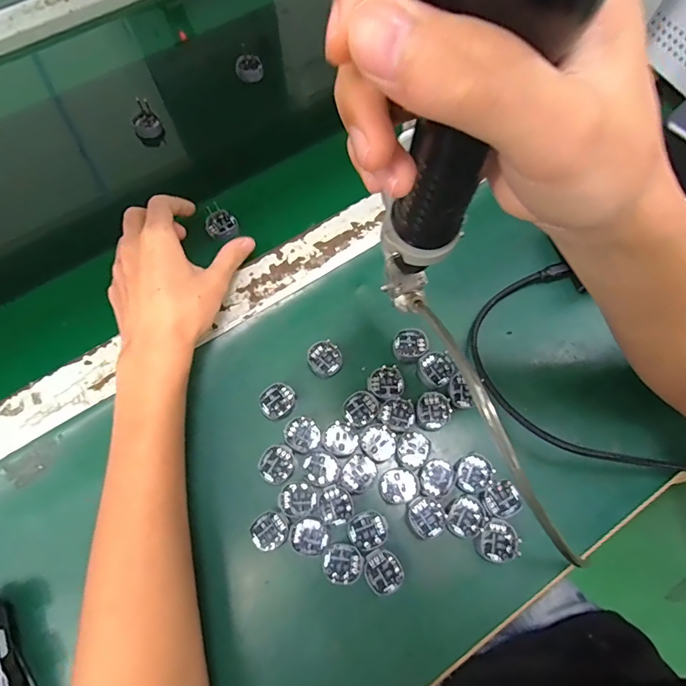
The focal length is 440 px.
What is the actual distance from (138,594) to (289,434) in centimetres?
13.7

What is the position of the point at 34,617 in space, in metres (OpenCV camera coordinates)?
(-0.212, 0.189, 0.302)

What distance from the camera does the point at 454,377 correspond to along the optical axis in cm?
35.0

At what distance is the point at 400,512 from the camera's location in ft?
1.041

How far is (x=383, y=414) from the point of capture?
342 mm

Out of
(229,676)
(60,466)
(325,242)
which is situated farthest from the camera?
(325,242)

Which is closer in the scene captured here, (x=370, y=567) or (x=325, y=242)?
(x=370, y=567)

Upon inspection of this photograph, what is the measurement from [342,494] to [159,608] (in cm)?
13.3

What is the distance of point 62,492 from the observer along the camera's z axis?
325mm

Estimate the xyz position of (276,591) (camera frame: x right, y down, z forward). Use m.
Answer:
(-0.046, 0.174, 0.307)

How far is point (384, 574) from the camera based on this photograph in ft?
0.993

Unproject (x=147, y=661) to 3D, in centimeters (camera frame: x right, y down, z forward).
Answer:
(-10.3, 16.8, 23.2)

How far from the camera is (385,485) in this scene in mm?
324

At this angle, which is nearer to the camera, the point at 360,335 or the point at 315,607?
the point at 315,607

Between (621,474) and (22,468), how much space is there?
1.469ft

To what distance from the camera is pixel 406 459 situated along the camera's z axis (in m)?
0.330

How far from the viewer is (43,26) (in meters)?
0.512

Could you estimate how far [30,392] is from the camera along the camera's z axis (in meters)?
0.355

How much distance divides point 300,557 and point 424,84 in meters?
0.300

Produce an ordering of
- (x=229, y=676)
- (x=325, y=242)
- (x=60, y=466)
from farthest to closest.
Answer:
(x=325, y=242) → (x=60, y=466) → (x=229, y=676)

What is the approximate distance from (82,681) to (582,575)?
1.153 meters

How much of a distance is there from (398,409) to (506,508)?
0.341ft

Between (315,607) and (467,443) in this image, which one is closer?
(315,607)
